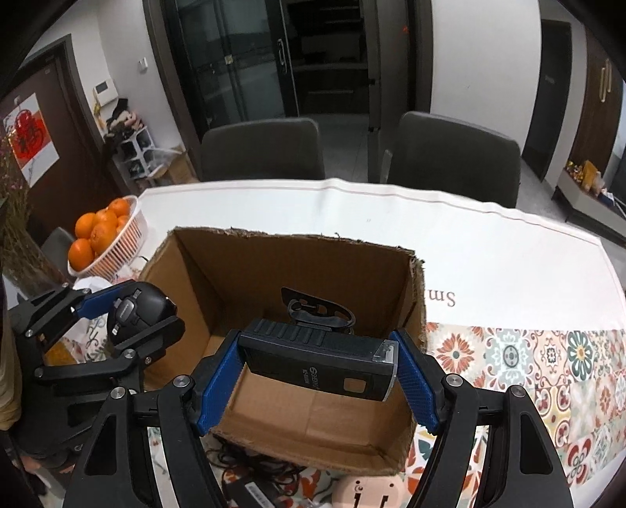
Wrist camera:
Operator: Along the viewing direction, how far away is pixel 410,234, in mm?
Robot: 374 millimetres.
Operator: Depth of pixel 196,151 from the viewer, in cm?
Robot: 144.7 centimetres.
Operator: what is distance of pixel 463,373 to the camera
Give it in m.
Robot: 0.231 metres.
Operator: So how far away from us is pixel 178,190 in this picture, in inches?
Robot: 22.6 inches.
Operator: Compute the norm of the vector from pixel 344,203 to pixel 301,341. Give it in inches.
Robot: 14.8 inches.
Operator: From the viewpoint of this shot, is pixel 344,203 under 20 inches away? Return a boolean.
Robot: True
